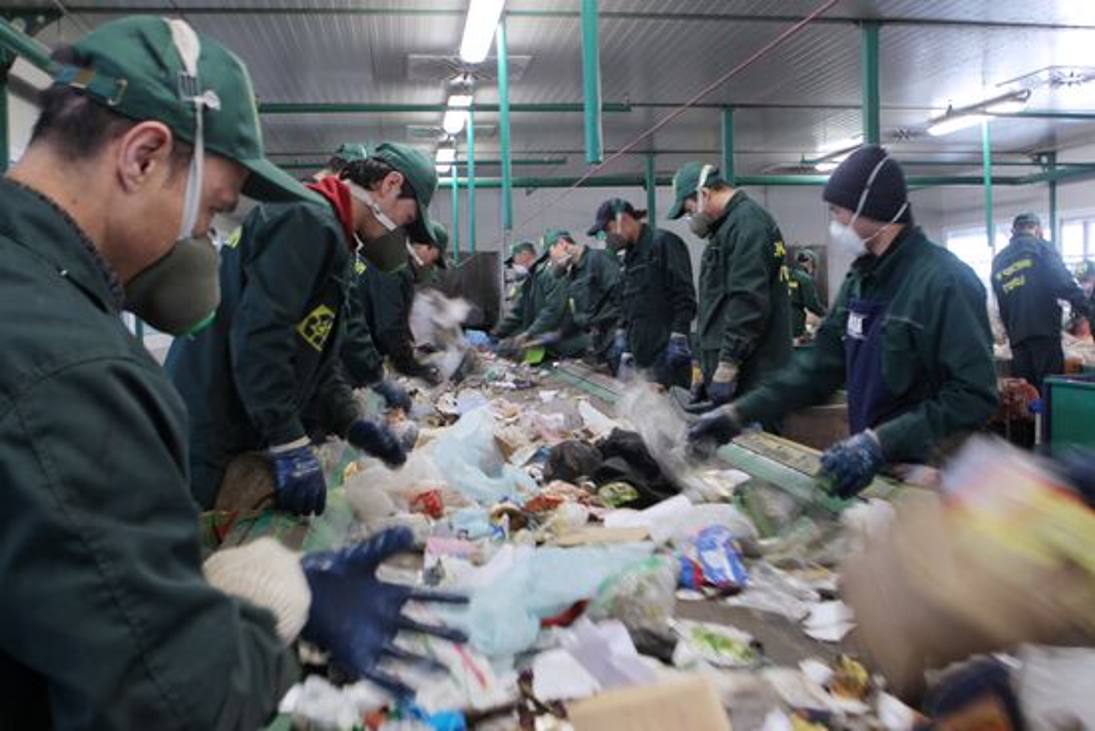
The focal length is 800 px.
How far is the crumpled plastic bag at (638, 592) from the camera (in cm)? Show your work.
Endpoints: (587, 606), (675, 605)
Actual size ≈ 16.3 cm
Apparent size = √((675 − 587)² + (606 − 605)²) = 88 px
Depth = focal length × actual size / apparent size = 800 × 16.3 / 88 = 148.2 cm
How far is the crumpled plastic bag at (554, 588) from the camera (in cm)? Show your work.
Endpoints: (491, 658), (647, 542)
Actual size ≈ 37.2 cm
Apparent size = √((647 − 491)² + (658 − 542)²) = 194 px
Depth = focal length × actual size / apparent size = 800 × 37.2 / 194 = 153.4 cm
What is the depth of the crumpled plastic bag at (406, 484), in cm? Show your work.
Endpoints: (343, 496), (443, 477)
Actual size ≈ 29.9 cm
Apparent size = √((443 − 343)² + (496 − 477)²) = 102 px
Depth = focal length × actual size / apparent size = 800 × 29.9 / 102 = 234.5 cm
